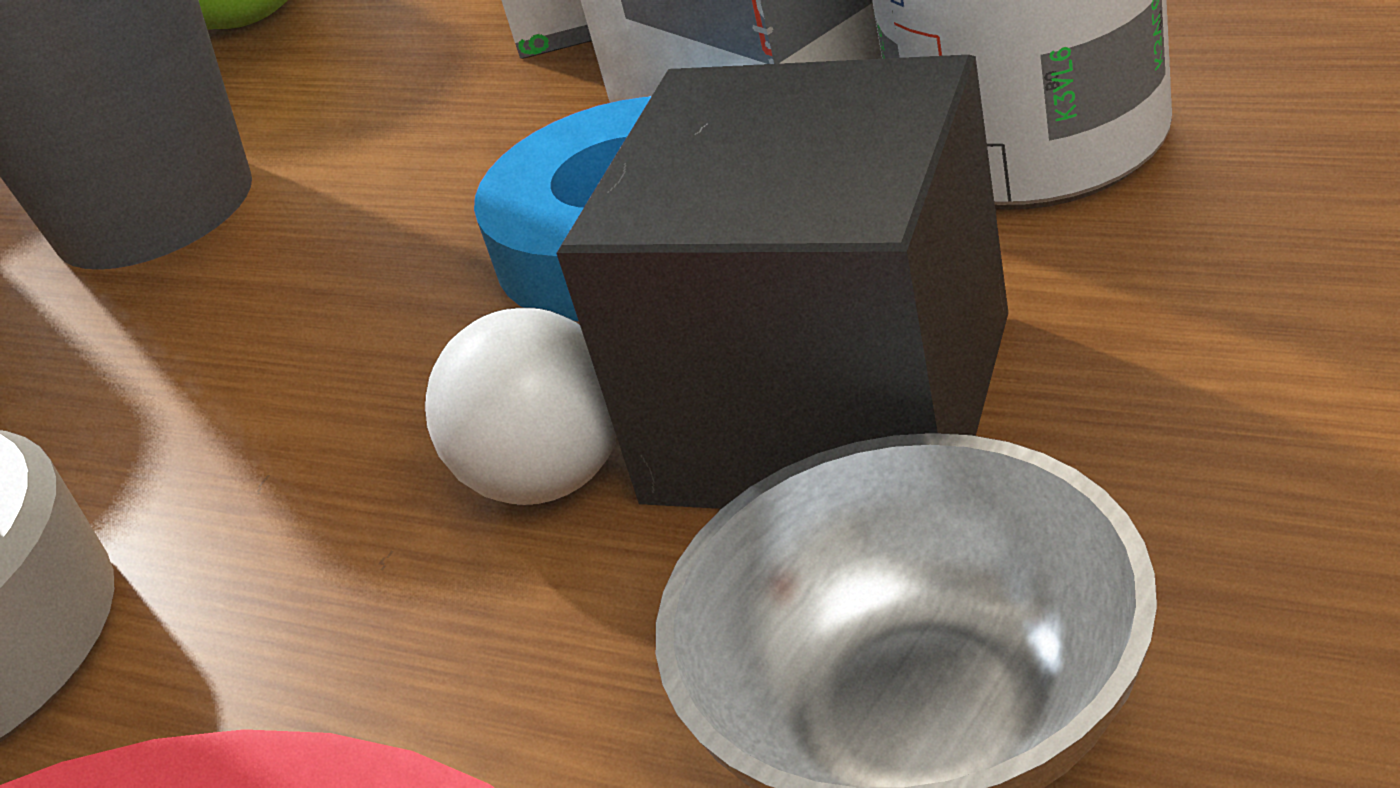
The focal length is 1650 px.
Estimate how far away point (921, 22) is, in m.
0.363
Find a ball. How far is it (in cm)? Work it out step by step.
Location: (519, 407)
Edge pixels: (484, 316), (544, 501)
Apparent size = √((544 - 484)² + (501 - 316)²) = 194 px
Physical size ≈ 3.8 cm
Distance = focal length · physical size / apparent size = 1650 · 3.8 / 194 = 32.3 cm
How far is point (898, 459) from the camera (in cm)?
29.0
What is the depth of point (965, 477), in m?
0.288
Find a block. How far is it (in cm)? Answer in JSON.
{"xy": [790, 268], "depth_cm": 28.3}
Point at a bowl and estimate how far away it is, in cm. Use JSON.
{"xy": [908, 619], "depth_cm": 29.0}
